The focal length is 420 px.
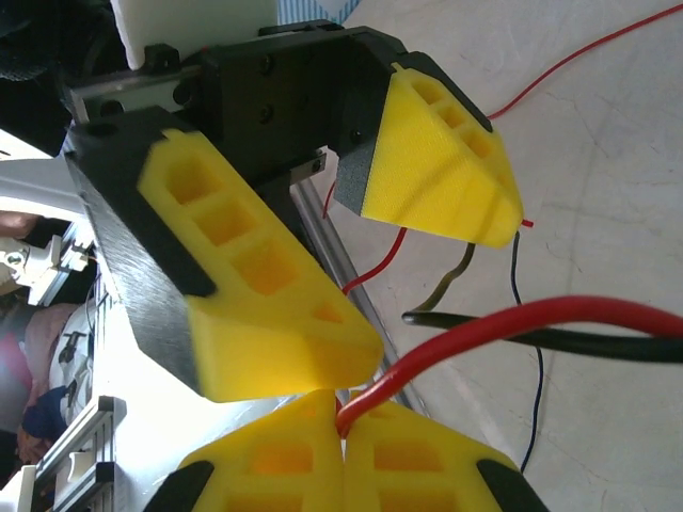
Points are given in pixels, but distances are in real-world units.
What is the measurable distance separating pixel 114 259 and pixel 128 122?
0.102 feet

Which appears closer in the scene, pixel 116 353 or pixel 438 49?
pixel 438 49

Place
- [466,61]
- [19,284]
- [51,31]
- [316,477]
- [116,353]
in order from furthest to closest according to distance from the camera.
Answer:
[19,284] > [116,353] > [466,61] > [51,31] > [316,477]

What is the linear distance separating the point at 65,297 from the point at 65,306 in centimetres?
11.4

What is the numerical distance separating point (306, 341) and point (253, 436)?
0.72 inches

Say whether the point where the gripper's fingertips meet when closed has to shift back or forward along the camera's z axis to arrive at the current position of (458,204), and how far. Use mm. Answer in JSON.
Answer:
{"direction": "forward", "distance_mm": 45}

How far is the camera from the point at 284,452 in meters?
0.072

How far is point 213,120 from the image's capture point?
12.4 centimetres

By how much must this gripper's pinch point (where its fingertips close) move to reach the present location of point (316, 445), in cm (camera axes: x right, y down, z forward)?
(-0.5, -0.4, -2.4)

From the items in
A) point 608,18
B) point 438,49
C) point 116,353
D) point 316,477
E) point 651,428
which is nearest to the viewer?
point 316,477

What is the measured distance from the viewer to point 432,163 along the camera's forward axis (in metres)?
0.138

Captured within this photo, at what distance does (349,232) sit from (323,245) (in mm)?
34

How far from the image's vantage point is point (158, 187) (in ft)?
0.263

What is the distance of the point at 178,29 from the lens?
0.393 ft

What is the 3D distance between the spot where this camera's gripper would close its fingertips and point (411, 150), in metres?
0.090

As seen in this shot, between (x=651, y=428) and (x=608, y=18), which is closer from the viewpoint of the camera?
(x=651, y=428)

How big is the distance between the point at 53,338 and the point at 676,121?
1545mm

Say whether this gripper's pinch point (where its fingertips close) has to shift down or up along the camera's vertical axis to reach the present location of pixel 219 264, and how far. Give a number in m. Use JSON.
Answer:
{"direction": "up", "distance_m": 0.034}

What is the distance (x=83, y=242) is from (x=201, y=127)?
1.176 m

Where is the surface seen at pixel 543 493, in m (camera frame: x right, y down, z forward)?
(0.129, 0.147, 0.258)

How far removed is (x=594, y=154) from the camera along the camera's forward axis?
29.8 centimetres

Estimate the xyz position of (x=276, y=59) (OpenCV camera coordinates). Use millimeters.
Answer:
(-18, -59, 124)

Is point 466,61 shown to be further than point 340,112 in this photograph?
Yes

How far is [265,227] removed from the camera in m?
0.085

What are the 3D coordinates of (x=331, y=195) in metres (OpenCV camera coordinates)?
(-0.006, -0.072, 0.487)

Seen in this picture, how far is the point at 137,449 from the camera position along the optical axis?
0.614 metres

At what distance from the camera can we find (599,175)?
11.50 inches
